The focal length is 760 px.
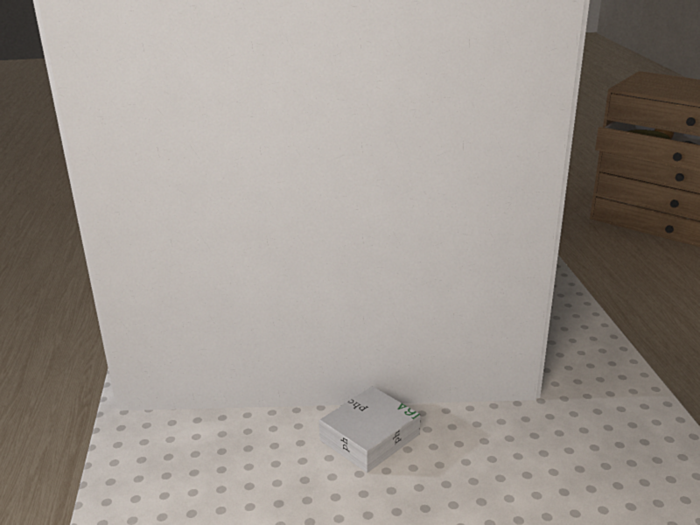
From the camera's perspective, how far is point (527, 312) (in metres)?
0.794

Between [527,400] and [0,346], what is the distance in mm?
1680

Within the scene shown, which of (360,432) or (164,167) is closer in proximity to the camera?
(164,167)

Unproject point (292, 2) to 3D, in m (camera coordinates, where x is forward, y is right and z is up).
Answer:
(0.644, -0.048, 0.220)

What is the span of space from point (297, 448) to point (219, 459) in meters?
0.080

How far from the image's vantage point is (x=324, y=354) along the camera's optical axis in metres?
0.814

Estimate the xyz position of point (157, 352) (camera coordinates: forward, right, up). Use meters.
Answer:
(0.809, -0.205, -0.095)

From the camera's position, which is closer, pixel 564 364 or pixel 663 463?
pixel 663 463

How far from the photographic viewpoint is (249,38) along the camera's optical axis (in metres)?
0.658

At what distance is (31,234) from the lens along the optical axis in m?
2.699

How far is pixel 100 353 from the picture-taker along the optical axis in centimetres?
203.8

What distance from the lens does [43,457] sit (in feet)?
5.528

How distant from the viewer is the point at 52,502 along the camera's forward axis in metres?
1.565

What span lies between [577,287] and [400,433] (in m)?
0.421

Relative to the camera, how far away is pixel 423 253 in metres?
0.759

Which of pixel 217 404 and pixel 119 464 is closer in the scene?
pixel 119 464

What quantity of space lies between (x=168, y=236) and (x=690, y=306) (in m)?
1.860
